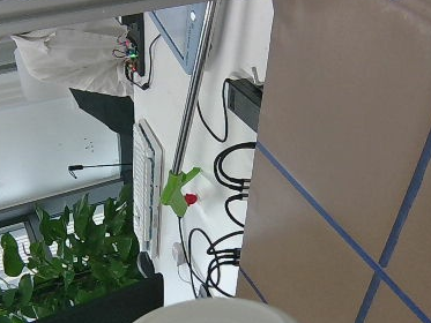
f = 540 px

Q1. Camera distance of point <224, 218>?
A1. 104.5 centimetres.

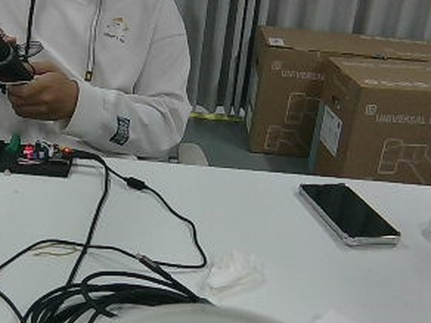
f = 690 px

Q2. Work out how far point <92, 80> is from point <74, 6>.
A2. 15.0 centimetres.

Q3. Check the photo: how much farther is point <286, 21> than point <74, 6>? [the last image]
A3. 193.5 centimetres.

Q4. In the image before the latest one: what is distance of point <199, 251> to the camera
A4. 121.5 centimetres.

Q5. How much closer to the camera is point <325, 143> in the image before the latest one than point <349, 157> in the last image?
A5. 202.5 centimetres.

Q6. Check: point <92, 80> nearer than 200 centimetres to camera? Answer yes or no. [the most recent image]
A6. Yes.

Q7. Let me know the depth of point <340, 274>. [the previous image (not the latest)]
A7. 60.5 centimetres.

